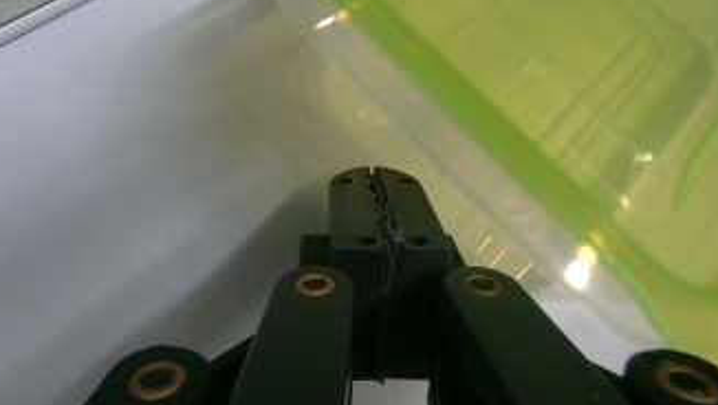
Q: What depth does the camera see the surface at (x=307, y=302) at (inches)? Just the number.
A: 2.7
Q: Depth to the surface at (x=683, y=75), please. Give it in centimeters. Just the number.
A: 16.4
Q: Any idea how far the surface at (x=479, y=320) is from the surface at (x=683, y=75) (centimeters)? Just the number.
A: 14.6
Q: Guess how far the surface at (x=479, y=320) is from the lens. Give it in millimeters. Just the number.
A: 66
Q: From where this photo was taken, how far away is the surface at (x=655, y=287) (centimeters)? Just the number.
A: 12.4
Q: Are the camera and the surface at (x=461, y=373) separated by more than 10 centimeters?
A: no
